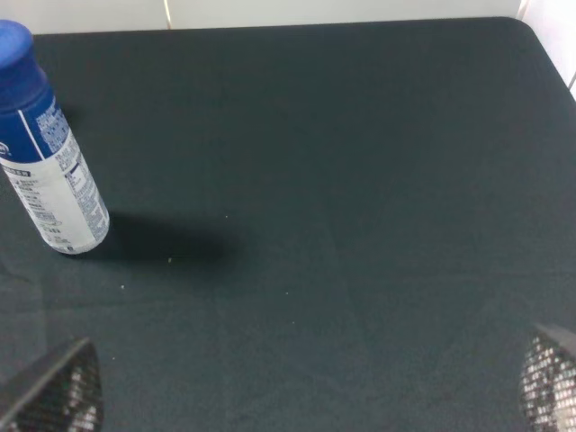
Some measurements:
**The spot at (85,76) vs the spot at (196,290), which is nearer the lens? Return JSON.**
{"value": "spot at (196,290)"}

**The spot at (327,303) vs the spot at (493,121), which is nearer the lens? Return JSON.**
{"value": "spot at (327,303)"}

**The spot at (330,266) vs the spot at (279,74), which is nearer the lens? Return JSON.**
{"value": "spot at (330,266)"}

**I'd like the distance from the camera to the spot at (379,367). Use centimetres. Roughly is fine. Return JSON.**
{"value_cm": 36}

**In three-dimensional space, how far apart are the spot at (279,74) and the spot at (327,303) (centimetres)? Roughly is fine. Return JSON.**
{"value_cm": 28}

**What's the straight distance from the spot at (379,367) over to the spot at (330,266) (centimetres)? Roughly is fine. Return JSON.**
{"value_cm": 9}

